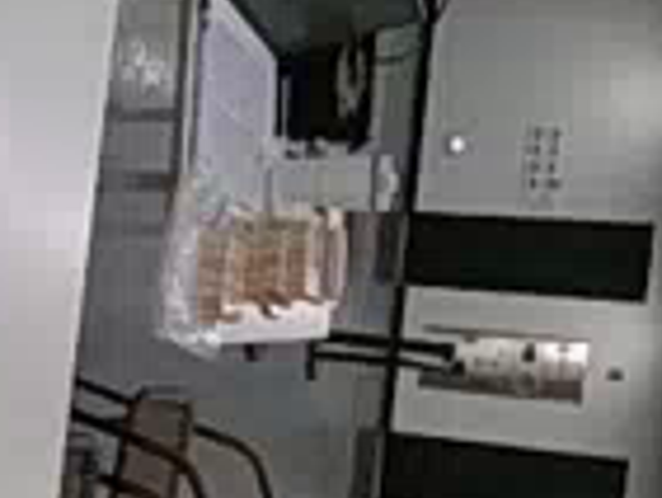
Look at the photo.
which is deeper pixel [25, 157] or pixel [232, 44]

Pixel [232, 44]

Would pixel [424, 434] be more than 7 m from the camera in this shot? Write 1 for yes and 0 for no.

1

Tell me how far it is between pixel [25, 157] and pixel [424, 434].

~10.65 m

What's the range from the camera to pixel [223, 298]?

~1.30 m

